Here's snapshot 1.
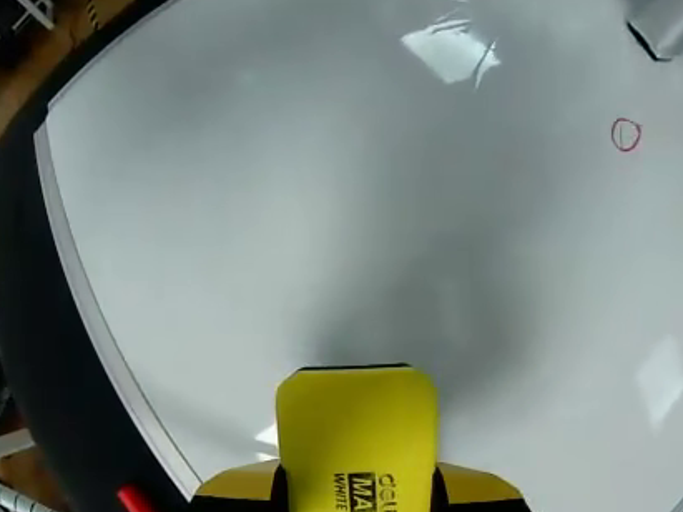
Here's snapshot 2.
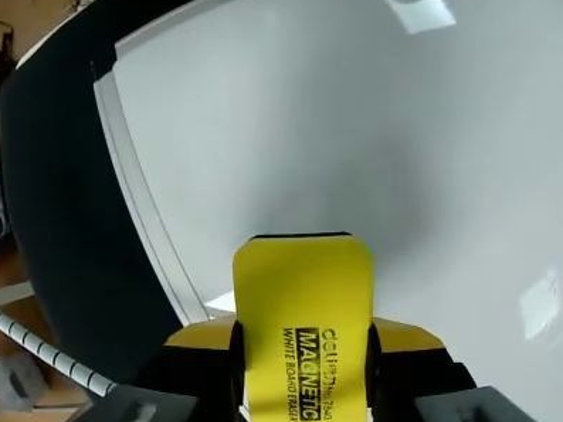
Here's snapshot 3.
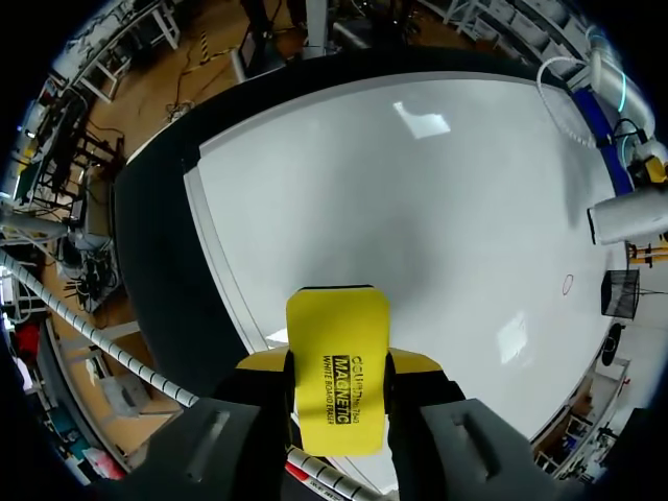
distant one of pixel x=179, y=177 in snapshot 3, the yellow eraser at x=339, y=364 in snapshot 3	pixel x=179, y=177 in snapshot 3
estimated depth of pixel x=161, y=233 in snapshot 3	15.7 centimetres
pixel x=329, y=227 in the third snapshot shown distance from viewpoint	16.2 centimetres
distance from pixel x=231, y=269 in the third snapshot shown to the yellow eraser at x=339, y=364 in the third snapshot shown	11.5 centimetres
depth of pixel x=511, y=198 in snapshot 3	17.1 centimetres
